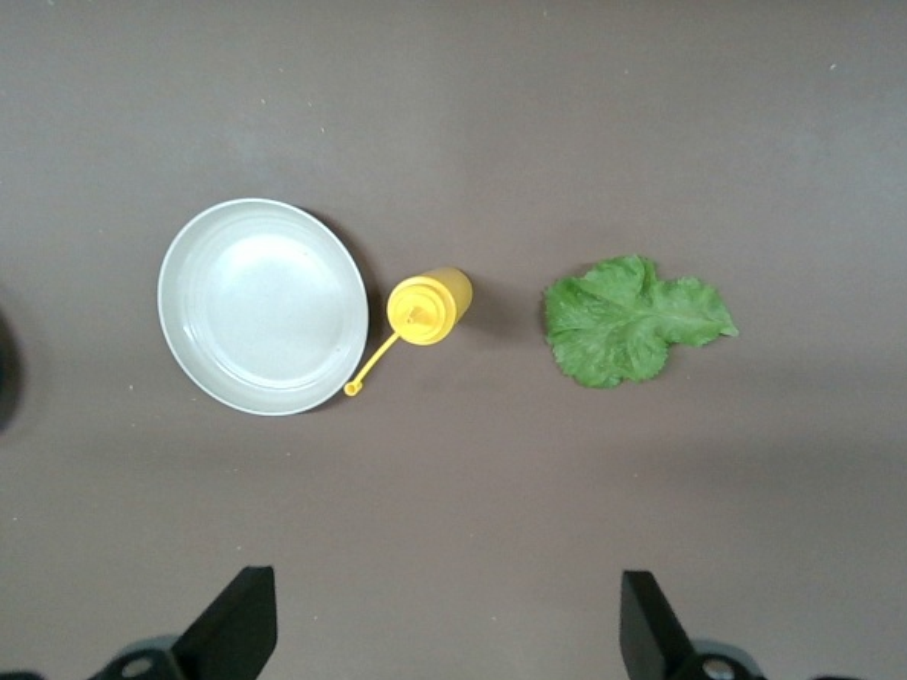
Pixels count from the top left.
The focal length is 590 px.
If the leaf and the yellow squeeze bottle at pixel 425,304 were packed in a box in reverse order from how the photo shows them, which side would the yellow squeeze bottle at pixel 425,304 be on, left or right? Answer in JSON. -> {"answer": "right"}
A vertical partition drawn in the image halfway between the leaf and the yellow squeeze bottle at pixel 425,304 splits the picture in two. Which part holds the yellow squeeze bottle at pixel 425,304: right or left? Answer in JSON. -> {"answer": "left"}
